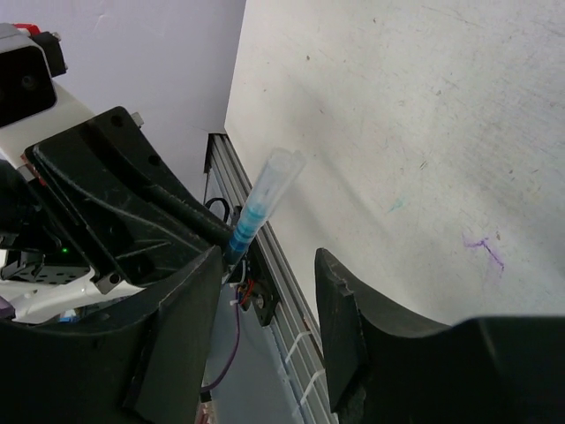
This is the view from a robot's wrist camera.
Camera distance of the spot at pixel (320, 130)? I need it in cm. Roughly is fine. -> Somewhere near 34 cm.
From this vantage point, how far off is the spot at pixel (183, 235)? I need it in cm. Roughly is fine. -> About 18 cm.
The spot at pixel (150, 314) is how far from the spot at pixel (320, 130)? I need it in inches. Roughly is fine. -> It comes to 12 in.
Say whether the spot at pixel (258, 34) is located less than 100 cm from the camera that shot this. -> yes
